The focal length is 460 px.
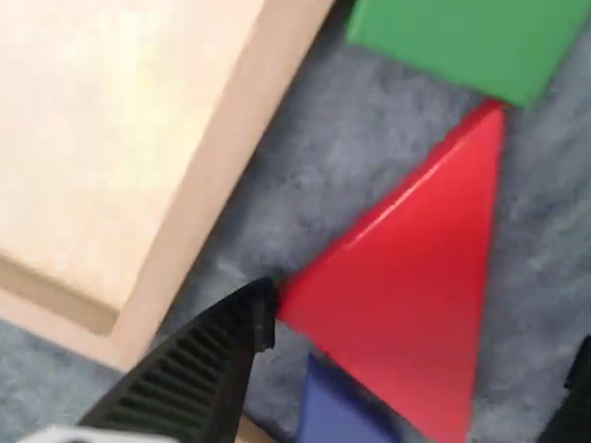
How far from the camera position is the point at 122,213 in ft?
0.361

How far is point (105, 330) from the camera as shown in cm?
12.1

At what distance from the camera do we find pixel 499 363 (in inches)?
4.74

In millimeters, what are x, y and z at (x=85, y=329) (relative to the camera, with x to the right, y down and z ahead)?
(-54, 28, 120)

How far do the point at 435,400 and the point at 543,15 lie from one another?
92 millimetres

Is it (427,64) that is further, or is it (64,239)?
(64,239)

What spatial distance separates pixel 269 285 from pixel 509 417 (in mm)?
80

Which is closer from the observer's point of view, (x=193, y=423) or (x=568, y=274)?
(x=193, y=423)

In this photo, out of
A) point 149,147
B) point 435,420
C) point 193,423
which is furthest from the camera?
point 435,420

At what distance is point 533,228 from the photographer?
9.9 cm

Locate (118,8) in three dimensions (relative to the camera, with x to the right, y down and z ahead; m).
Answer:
(-0.034, -0.041, 0.090)

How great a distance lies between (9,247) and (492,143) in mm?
118

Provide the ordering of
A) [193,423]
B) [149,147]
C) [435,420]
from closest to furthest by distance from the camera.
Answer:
[193,423] < [149,147] < [435,420]

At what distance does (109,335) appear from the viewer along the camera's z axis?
0.121 meters

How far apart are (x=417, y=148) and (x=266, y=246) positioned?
4.2 cm

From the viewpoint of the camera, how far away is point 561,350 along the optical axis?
0.379ft

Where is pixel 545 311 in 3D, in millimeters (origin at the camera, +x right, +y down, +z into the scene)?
(61, 22, 110)

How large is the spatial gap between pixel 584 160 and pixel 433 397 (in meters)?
0.068

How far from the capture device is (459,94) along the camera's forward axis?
90 mm

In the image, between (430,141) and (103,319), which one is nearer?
(430,141)

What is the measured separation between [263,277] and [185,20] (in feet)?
0.198

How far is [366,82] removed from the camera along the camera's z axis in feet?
0.293

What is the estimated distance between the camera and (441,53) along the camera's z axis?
3.26 inches
